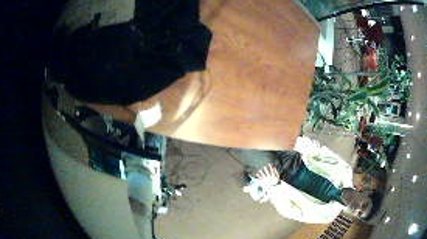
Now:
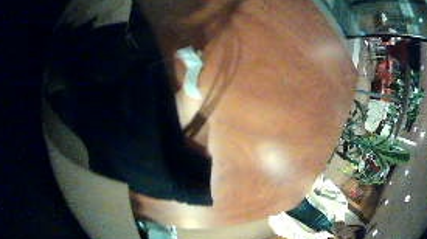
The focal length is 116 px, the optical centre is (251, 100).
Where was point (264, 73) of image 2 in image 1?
[240, 2]
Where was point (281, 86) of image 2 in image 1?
[250, 9]
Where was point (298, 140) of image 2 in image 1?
[270, 48]
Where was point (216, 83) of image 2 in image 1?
[216, 1]
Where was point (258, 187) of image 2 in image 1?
[243, 80]
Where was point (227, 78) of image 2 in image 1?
[221, 0]
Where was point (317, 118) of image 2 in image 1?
[282, 38]
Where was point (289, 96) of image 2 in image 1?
[256, 16]
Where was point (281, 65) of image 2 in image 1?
[249, 1]
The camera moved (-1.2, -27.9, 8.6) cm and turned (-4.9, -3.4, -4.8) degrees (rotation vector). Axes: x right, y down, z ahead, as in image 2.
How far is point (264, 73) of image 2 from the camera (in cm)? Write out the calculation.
Same point in image 1: (240, 2)
Lens distortion: too large to triangulate
Estimated depth: about 17.2 cm
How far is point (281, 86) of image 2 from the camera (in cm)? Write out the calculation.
Same point in image 1: (250, 9)
Lens distortion: too large to triangulate
Estimated depth: about 19.0 cm
